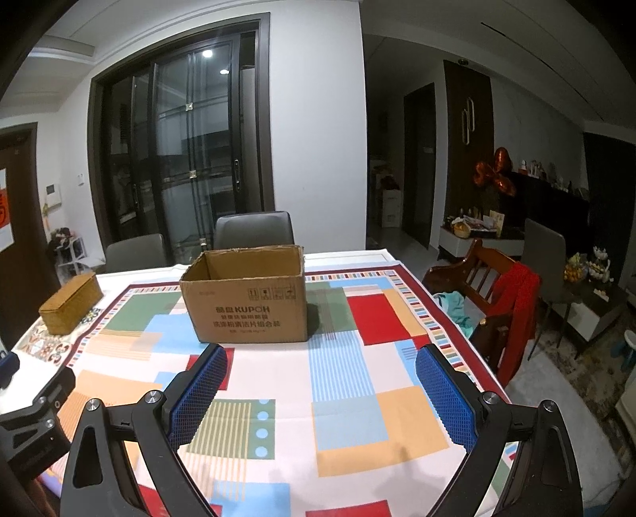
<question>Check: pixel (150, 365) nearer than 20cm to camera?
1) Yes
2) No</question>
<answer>2</answer>
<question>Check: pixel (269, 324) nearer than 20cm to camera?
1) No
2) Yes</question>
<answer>1</answer>
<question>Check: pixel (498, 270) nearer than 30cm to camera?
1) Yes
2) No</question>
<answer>2</answer>
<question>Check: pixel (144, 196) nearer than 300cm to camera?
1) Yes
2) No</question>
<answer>1</answer>
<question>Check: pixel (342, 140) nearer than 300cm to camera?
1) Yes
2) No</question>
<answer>1</answer>
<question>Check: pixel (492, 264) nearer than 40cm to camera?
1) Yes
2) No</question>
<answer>2</answer>
